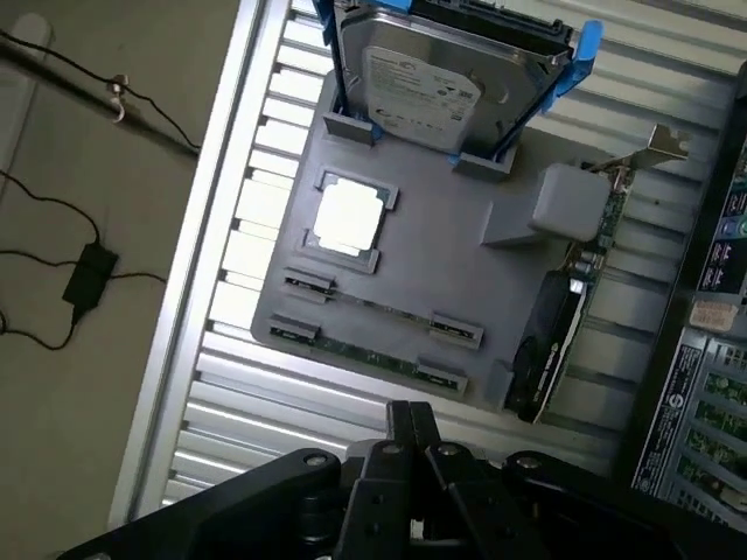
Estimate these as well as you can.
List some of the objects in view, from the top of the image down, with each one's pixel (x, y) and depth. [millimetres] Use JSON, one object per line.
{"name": "silver hard drive", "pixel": [434, 76], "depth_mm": 220}
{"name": "gray component tray", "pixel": [433, 258], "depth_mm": 335}
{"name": "black power adapter", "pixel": [95, 266], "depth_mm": 1223}
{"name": "black graphics card", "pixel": [538, 363], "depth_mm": 269}

